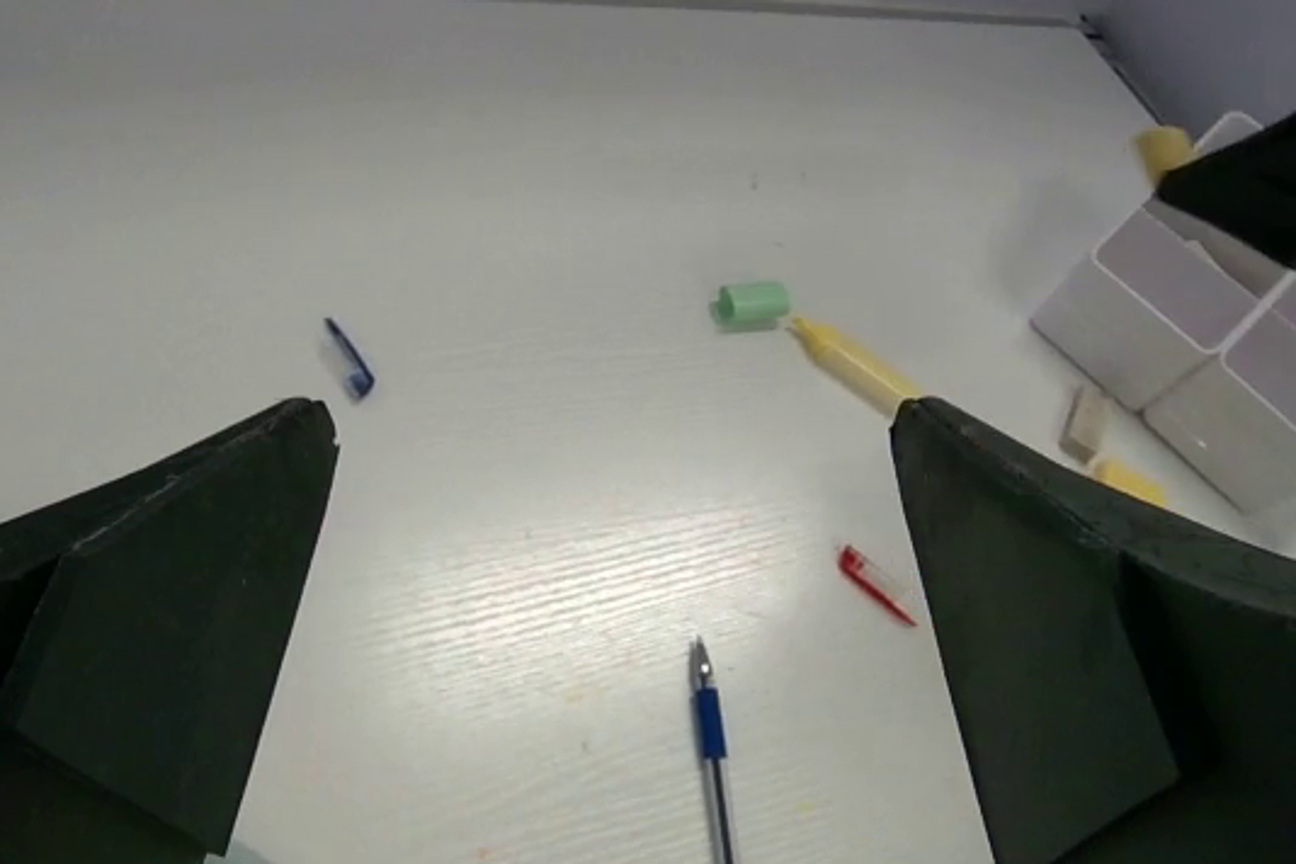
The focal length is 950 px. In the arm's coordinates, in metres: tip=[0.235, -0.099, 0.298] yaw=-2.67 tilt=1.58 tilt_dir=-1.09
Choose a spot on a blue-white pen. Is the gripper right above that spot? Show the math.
Blue-white pen: pixel (707, 709)
Spot straight below the gripper: (426, 818)
Offset right in the image ≈ 0.114 m
Offset up in the image ≈ 0.048 m
Image right, in the arm's axes = (cos(yaw), sin(yaw)) = (cos(-2.67), sin(-2.67)) = (-0.891, -0.454)
Image up, in the arm's axes = (-sin(yaw), cos(yaw)) = (0.454, -0.891)
Move = offset right · image right + offset up · image up = 0.114 · (-0.891, -0.454) + 0.048 · (0.454, -0.891) = (-0.080, -0.095) m
Target = tip + move = (0.235, -0.099) + (-0.080, -0.095) = (0.155, -0.194) m
Length of the move = √((-0.080)² + (-0.095)²) = 0.124 m
Lined up (within 0.02 m)? 0.124 ≥ 0.02, so no
